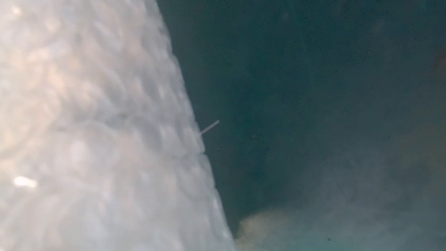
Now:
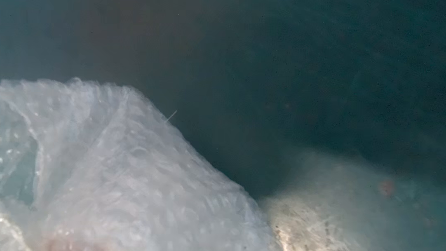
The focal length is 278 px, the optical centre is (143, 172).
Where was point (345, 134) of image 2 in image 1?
out of view
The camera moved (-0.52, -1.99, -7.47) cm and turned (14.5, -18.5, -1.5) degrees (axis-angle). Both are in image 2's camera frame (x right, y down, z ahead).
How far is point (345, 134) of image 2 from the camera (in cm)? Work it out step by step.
Match in image 1: out of view, so can't triangulate
Depth ≈ 12.6 cm
